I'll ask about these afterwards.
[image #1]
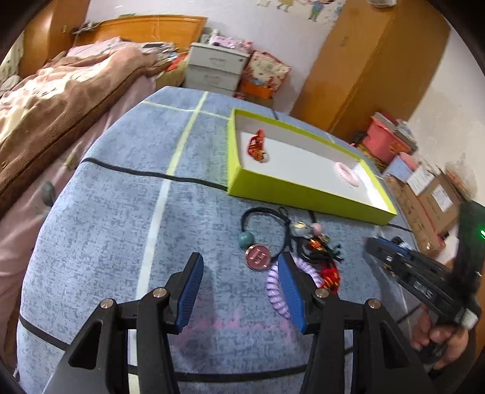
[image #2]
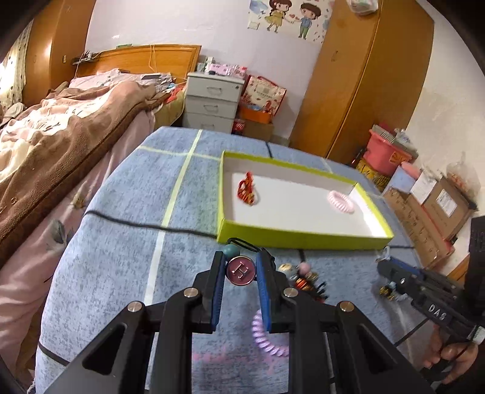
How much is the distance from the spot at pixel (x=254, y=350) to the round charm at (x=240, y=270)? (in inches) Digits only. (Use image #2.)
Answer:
2.9
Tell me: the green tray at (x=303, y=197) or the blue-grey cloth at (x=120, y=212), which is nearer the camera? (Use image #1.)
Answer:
blue-grey cloth
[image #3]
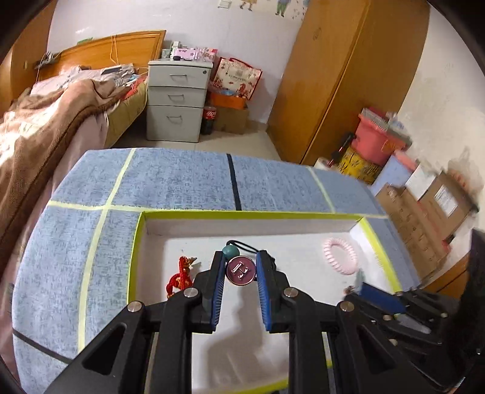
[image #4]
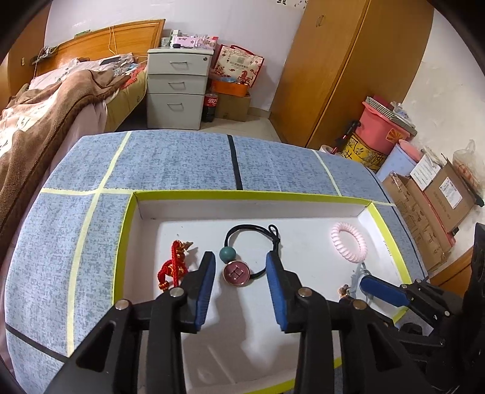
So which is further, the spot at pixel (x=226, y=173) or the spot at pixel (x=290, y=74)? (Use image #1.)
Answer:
spot at pixel (x=290, y=74)
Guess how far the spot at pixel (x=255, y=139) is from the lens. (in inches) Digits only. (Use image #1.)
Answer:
8.8
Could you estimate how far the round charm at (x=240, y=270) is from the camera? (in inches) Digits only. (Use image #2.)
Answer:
4.7
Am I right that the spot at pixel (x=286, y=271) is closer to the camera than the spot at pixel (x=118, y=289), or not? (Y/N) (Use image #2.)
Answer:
N.
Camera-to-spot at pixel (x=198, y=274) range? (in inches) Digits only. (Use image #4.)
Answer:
3.5
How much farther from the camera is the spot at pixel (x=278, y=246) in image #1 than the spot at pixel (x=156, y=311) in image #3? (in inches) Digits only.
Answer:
3.5
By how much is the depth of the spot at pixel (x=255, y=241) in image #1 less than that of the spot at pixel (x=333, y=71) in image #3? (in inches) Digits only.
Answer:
20.9
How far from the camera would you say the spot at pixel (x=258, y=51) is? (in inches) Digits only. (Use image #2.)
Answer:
47.9
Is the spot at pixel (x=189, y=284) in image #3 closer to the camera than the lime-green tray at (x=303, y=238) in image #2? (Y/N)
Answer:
Y.
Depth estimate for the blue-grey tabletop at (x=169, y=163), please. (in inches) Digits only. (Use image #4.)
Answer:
8.1
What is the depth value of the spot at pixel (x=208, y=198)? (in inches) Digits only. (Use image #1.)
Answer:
6.5
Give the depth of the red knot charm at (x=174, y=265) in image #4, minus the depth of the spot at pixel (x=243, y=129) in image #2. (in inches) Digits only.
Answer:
-55.5
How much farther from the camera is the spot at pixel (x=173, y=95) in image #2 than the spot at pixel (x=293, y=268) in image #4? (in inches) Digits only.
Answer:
35.7
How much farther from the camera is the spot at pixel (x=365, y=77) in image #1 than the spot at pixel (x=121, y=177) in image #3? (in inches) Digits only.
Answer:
18.8
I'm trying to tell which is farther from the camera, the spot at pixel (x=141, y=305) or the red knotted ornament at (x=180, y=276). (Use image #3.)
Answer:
red knotted ornament at (x=180, y=276)
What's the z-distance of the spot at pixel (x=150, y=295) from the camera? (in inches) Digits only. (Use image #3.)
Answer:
5.0
